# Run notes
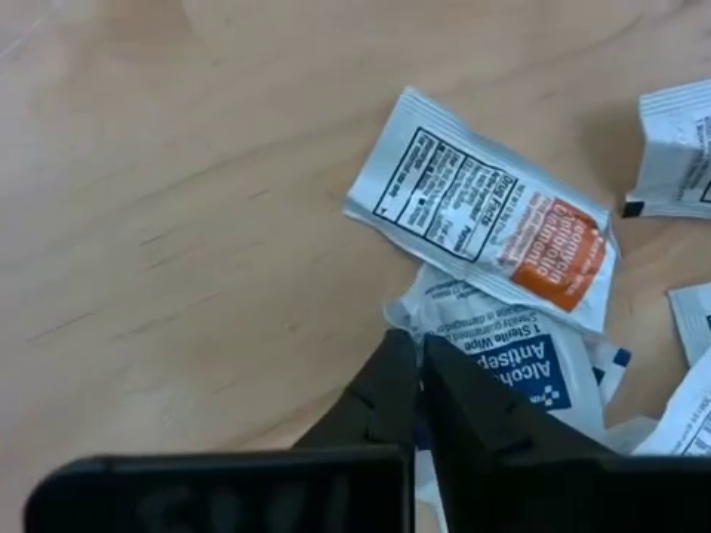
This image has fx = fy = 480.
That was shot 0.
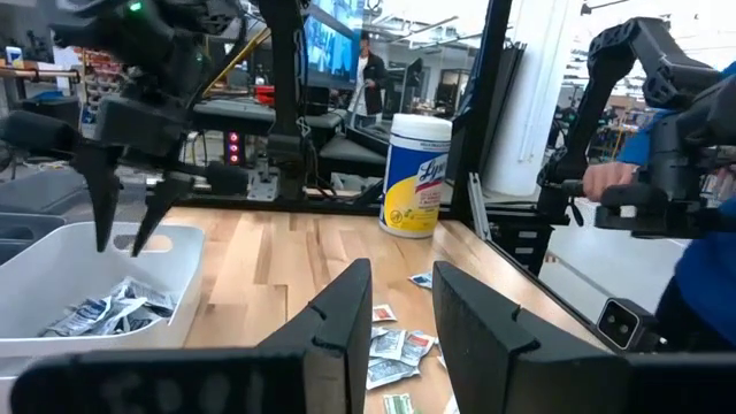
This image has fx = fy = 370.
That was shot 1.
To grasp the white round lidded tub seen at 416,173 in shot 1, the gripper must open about 9.7 cm.
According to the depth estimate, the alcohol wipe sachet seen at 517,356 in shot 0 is 10.5 cm from the camera.
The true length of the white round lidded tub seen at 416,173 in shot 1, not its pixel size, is 20.3 cm.
